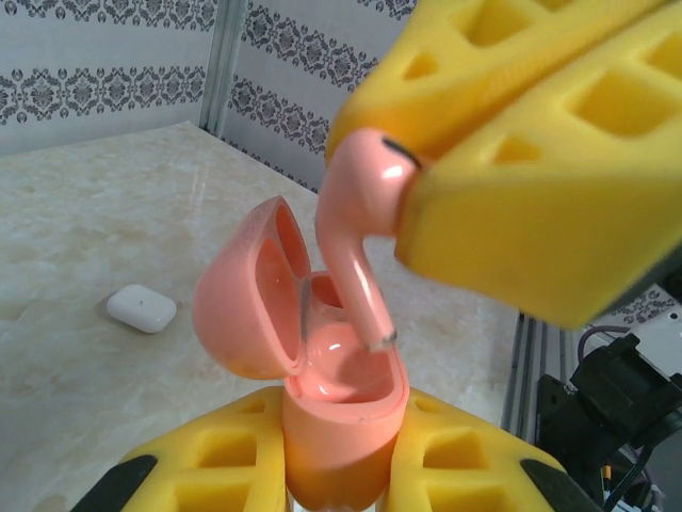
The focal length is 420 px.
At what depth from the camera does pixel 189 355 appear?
0.401 m

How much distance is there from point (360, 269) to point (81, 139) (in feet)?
2.413

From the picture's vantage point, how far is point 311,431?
0.064m

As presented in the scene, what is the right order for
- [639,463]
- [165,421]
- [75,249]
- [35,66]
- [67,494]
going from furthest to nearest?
[35,66] → [75,249] → [639,463] → [165,421] → [67,494]

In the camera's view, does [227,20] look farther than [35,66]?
Yes

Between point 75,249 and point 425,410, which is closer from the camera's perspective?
point 425,410

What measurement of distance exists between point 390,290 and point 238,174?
1.099 ft

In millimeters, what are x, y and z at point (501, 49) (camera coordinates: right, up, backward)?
(25, 31, -62)

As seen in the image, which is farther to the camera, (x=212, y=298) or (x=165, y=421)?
(x=165, y=421)

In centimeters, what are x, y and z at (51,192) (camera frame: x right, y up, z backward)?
(-35.5, 8.4, -52.1)

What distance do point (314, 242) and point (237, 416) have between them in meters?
0.560

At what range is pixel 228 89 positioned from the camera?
33.02 inches

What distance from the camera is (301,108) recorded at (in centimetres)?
79.4

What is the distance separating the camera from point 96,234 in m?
0.490

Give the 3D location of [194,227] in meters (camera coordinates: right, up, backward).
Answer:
(-0.187, 0.043, -0.564)

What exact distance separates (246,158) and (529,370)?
0.589 m

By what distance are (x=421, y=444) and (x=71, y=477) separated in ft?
1.059

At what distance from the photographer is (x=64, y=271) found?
1.413 feet

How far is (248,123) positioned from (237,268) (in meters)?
0.858

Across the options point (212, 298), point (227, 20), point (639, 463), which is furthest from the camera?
point (227, 20)

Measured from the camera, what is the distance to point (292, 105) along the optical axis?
798mm

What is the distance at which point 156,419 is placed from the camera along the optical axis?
341 millimetres

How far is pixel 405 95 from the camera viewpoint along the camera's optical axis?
2.37 inches
